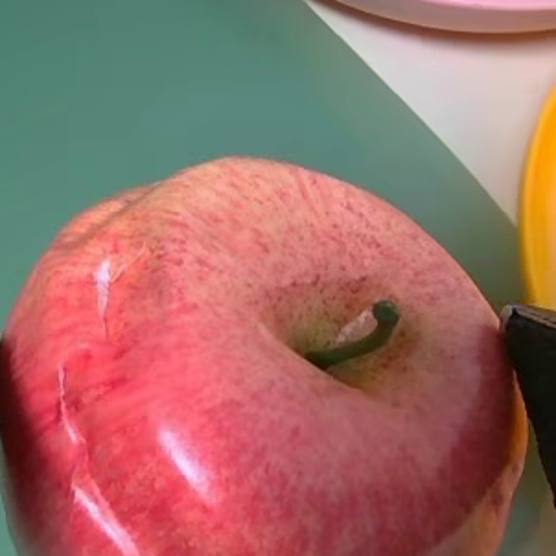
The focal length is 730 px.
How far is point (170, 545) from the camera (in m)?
0.075
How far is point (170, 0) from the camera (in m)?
0.228
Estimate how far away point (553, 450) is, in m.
0.086
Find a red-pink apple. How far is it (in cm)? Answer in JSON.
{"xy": [242, 429], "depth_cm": 7.8}
